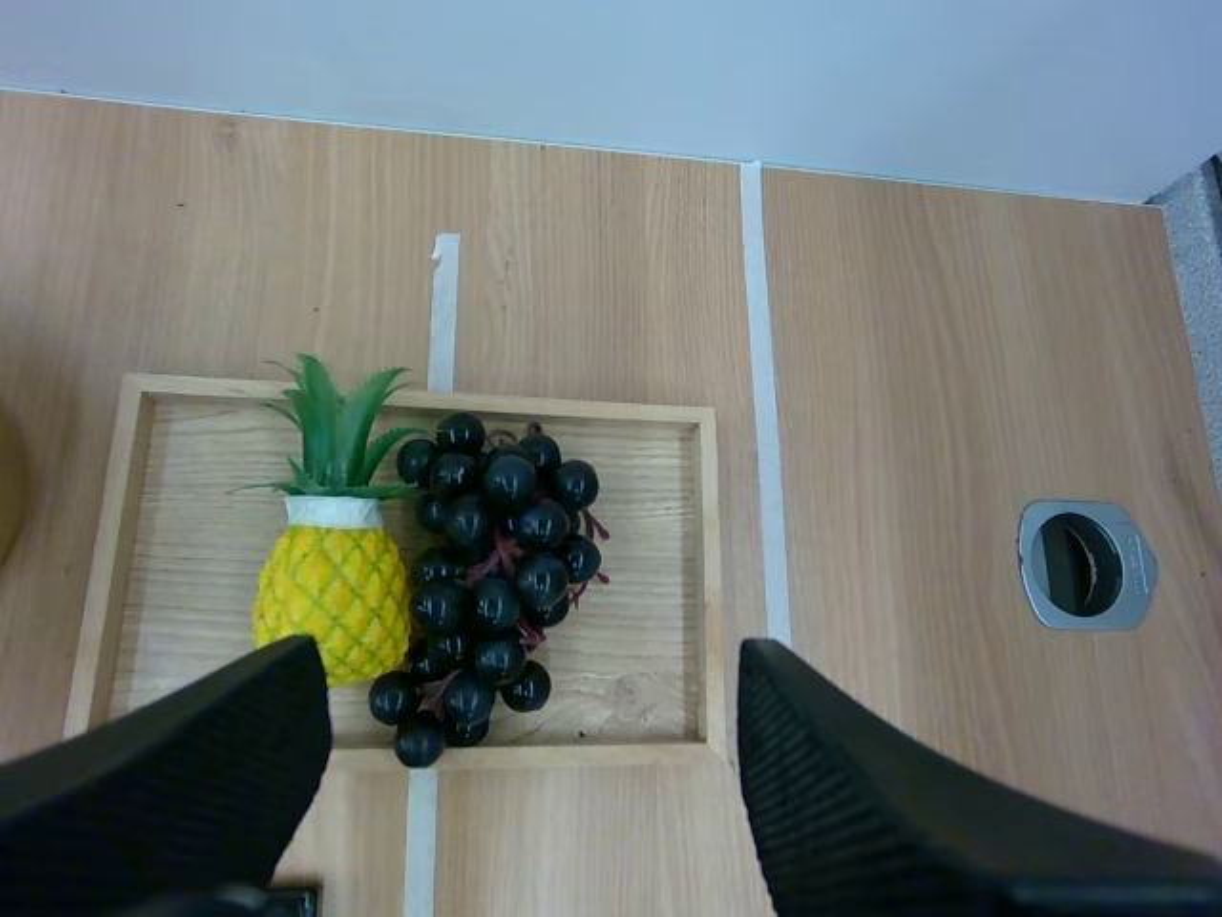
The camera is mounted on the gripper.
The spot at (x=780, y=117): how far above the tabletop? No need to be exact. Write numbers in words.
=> four centimetres
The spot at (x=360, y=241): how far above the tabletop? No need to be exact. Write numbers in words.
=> zero centimetres
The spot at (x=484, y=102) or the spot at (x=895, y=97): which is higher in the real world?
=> the spot at (x=895, y=97)
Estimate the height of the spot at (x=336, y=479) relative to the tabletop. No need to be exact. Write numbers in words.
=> six centimetres
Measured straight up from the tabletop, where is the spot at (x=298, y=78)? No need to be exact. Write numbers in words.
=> three centimetres
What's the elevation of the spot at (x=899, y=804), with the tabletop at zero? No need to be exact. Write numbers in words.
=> twenty-nine centimetres
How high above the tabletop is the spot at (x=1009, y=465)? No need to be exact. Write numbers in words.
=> zero centimetres
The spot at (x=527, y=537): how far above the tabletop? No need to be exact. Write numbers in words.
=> six centimetres
